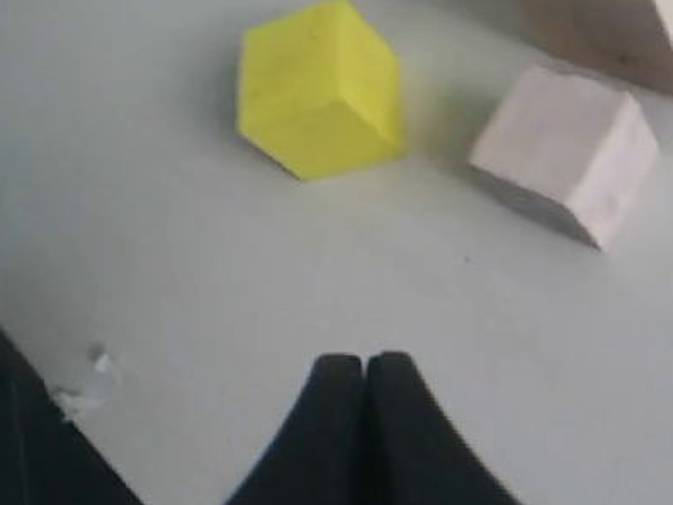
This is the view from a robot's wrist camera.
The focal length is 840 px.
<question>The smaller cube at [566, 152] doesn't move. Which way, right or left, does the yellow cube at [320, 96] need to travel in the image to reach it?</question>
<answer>Right.</answer>
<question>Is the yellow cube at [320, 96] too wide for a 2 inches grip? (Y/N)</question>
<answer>Y.</answer>
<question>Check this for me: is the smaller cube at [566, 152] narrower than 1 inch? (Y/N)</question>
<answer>N.</answer>
